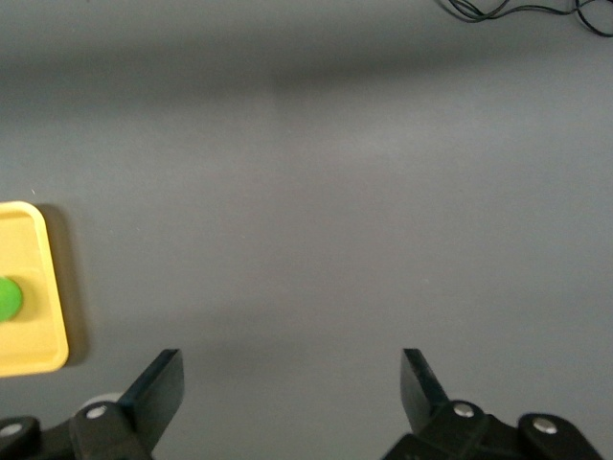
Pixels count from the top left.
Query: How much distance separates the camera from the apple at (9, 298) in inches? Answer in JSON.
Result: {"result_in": 22}
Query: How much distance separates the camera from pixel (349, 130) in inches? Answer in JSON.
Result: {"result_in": 22}
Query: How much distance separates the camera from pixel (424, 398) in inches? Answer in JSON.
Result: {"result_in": 5}
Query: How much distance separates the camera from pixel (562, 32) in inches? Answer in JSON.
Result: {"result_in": 21}
